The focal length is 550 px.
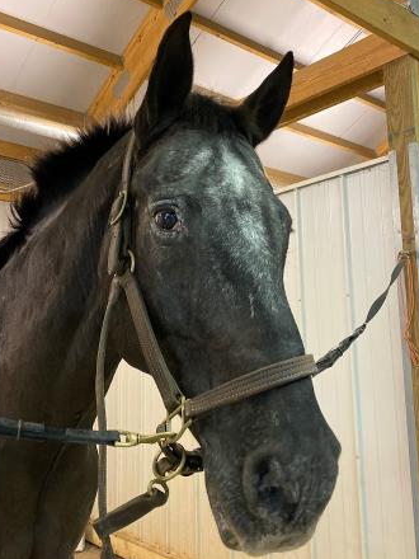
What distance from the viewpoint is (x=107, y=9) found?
14.1 feet

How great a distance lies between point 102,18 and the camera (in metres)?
4.36

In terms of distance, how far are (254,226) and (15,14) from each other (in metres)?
4.05

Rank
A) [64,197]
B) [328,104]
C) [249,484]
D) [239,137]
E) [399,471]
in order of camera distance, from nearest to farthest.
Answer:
1. [249,484]
2. [239,137]
3. [64,197]
4. [399,471]
5. [328,104]

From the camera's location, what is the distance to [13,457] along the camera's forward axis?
1257mm

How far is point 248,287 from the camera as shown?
3.07 ft

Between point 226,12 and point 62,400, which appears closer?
point 62,400

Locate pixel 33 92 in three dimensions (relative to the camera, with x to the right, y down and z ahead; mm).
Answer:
(-1562, -1665, 4811)

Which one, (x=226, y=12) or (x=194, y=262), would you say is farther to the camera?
(x=226, y=12)

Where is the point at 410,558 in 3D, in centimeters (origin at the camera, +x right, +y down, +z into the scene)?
(91, 126, 251)

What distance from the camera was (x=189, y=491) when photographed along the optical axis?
12.0ft

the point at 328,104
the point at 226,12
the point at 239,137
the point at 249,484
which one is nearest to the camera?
the point at 249,484

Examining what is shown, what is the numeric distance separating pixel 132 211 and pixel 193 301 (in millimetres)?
250

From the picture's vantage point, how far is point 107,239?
1.14m

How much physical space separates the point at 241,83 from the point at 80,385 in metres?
4.35

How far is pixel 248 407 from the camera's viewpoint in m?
0.89

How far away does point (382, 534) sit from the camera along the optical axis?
2.63 metres

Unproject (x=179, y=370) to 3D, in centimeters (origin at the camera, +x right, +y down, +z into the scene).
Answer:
(-5, 17, 100)

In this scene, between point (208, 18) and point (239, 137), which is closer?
point (239, 137)

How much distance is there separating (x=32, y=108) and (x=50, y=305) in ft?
13.6

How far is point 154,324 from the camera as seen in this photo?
1029mm

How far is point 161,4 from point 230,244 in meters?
3.99

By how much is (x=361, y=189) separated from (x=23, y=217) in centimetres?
189
